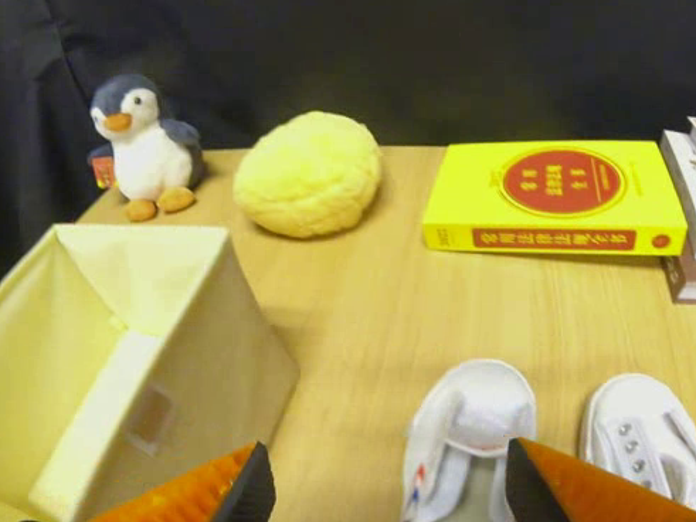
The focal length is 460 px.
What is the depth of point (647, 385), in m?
0.280
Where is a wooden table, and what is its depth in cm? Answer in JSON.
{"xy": [369, 329], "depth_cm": 41.1}
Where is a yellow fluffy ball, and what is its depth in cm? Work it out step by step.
Location: (309, 175)
Edge pixels: (233, 175), (382, 175)
Size in pixels = 382 - 233 = 149 px
Physical size ~ 16.0 cm
Depth = focal length * physical size / size in pixels = 460 * 16.0 / 149 = 49.4 cm
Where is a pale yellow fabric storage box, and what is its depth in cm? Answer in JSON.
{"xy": [99, 379], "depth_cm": 38.4}
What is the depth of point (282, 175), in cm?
45.4
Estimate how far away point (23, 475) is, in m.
0.275
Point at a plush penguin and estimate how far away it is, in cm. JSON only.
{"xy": [146, 145], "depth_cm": 55.3}
